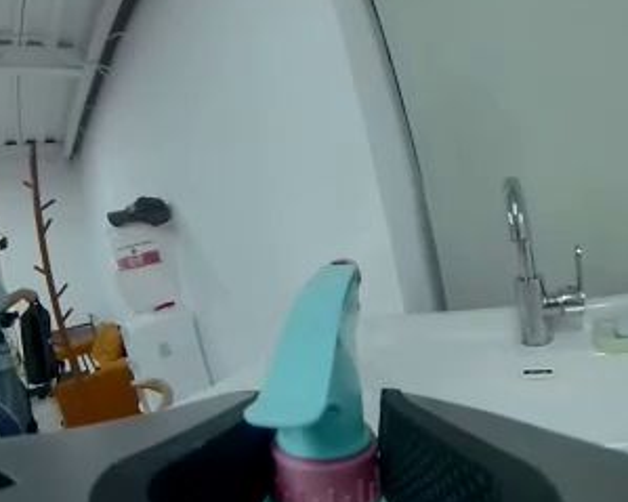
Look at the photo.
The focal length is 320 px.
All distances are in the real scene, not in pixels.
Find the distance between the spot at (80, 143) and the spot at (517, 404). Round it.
approx. 436 centimeters

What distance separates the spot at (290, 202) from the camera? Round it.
approx. 84 centimeters

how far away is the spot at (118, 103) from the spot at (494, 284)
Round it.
approx. 242 centimeters

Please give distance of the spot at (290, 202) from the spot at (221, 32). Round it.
approx. 70 centimeters

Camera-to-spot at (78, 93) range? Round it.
approx. 230 centimeters

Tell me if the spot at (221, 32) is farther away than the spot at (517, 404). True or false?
true

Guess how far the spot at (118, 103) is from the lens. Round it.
approx. 190 centimeters

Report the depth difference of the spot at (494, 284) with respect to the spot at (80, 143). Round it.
approx. -252 centimeters

